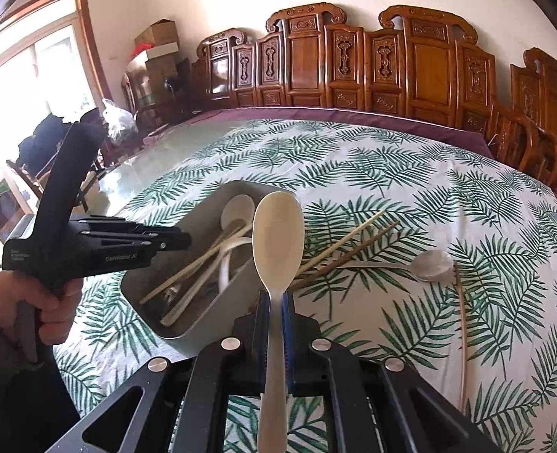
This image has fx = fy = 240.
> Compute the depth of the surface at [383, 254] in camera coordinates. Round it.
0.25 meters.
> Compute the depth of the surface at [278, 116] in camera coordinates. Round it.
1.11 meters.
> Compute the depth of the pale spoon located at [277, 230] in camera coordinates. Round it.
0.14 meters.
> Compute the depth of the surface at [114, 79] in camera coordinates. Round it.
1.40 meters.
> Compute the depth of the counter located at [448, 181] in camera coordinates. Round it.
0.34 meters.
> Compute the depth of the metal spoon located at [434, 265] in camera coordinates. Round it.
0.21 meters.
